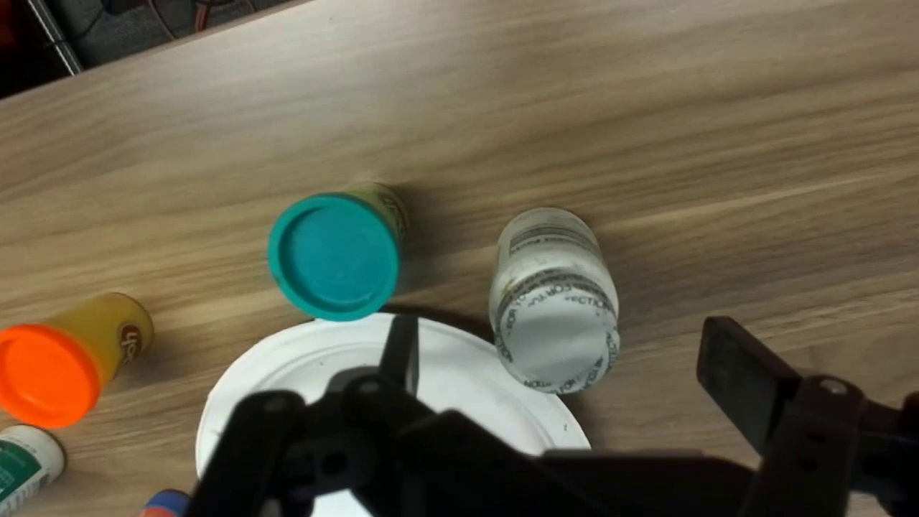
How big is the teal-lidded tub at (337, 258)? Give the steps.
Physical size ≈ 5.1 cm
Opposite edges: (270, 270), (399, 244)
Size in pixels = √((399 - 270)² + (270 - 244)²) = 132 px
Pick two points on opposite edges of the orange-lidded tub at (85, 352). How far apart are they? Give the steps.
Physical size ≈ 4.6 cm
Opposite edges: (58, 314), (91, 409)
Size in pixels = √((91 - 58)² + (409 - 314)²) = 101 px
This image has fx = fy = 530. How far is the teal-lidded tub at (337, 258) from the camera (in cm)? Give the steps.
Distance from the camera = focal length × physical size / size in pixels = 530 × 5.1 / 132 = 20.5 cm
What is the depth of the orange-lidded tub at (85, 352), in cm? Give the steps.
Distance from the camera = focal length × physical size / size in pixels = 530 × 4.6 / 101 = 24.1 cm
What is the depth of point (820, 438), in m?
0.09
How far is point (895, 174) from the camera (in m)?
0.22
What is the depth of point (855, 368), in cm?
24.9
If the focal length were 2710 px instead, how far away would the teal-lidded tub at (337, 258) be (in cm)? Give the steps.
Distance from the camera = focal length × physical size / size in pixels = 2710 × 5.1 / 132 = 104.7 cm
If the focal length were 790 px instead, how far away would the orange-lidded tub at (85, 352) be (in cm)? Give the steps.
Distance from the camera = focal length × physical size / size in pixels = 790 × 4.6 / 101 = 36.0 cm
